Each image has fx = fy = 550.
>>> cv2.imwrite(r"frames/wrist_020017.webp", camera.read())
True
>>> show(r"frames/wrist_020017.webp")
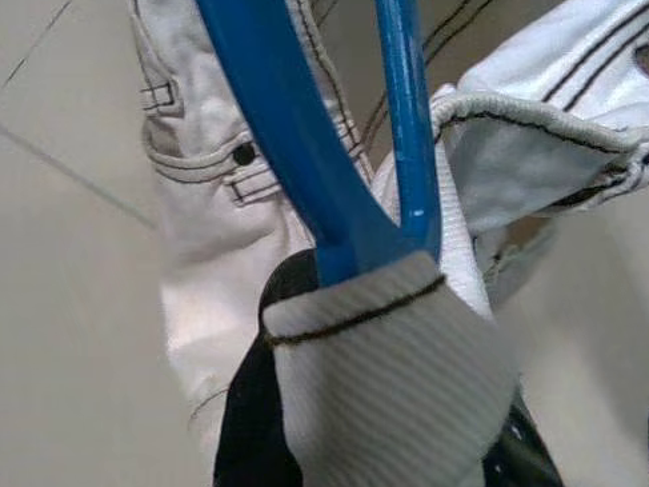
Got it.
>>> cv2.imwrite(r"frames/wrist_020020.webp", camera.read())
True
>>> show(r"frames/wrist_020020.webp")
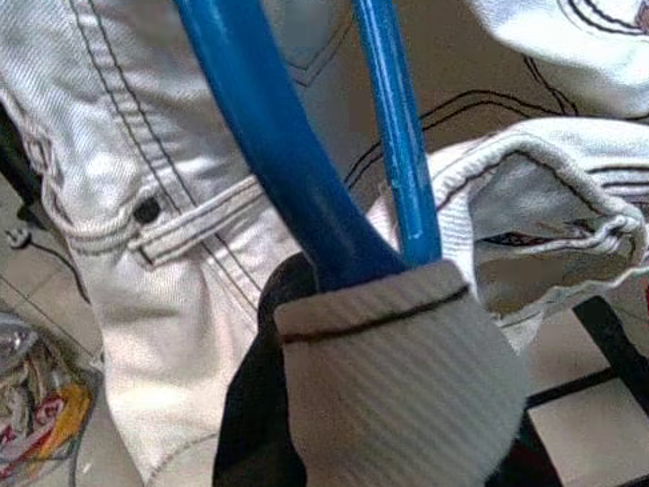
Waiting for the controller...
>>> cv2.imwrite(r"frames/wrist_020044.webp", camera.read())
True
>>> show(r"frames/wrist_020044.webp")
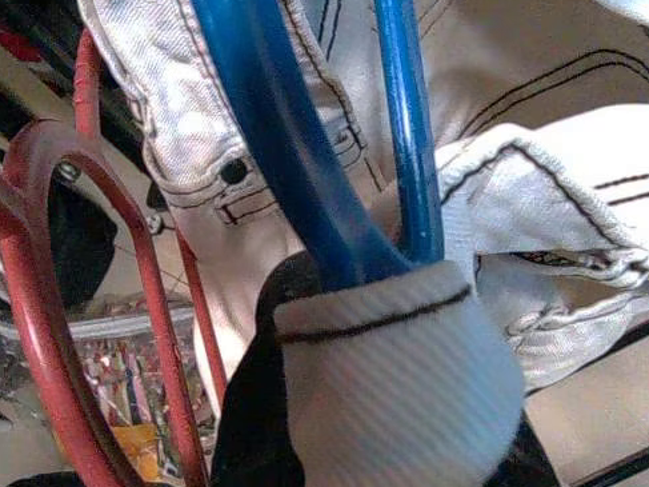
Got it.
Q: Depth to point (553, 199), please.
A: I'd say 78 millimeters.
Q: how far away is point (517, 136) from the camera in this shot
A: It's roughly 72 millimeters from the lens.
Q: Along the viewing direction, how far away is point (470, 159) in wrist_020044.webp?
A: Somewhere near 72 millimeters.
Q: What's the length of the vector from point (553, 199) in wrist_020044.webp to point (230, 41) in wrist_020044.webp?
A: Looks like 50 millimeters.
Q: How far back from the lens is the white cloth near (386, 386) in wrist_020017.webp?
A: That's 62 millimeters.
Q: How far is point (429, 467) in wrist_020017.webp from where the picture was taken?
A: Roughly 62 millimeters.
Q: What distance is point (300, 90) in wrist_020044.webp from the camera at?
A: 60 millimeters, roughly.
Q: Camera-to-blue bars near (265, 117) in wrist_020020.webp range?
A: That's 57 millimeters.
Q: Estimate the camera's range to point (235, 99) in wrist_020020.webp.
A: Roughly 57 millimeters.
